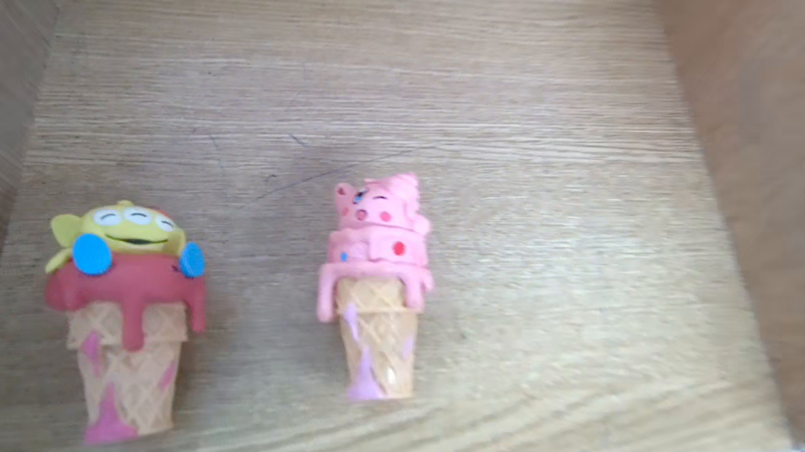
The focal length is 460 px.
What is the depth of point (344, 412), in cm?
16.5
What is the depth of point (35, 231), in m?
0.167
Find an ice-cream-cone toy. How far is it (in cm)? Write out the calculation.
Pixel: (126, 283)
Edges: (107, 206), (160, 431)
Span in the image = √((160 − 107)² + (431 − 206)²) = 231 px
Actual span ≈ 6.7 cm
Distance from the camera = focal length × actual span / span in the image = 460 × 6.7 / 231 = 13.3 cm
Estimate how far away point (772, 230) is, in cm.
19.7
